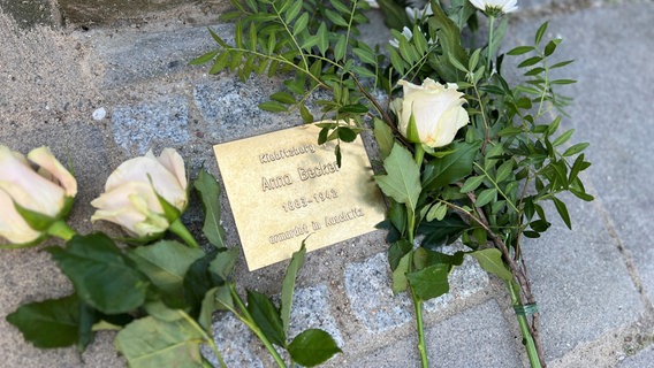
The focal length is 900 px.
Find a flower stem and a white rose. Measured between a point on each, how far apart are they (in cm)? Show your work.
Flower stem: at (489, 41), depth ≈ 65.5 cm
White rose: at (143, 192), depth ≈ 51.7 cm
Gap across the image ≈ 24.9 cm
Depth gap = 65.5 - 51.7 = 13.8 cm
Straight-line distance = sqrt(gap across the image^2 + depth gap^2) = sqrt(24.9^2 + 13.8^2) = 28.5 cm
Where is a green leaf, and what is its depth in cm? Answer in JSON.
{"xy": [101, 274], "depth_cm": 48.6}
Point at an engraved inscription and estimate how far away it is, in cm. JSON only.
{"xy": [296, 192], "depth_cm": 61.1}
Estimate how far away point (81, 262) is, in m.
0.48
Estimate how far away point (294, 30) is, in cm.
60.8
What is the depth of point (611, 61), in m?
0.82
